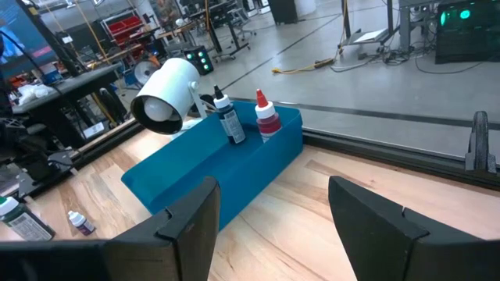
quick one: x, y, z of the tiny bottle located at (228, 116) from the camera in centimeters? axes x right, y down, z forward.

[-4.1, -4.7, 47.0]

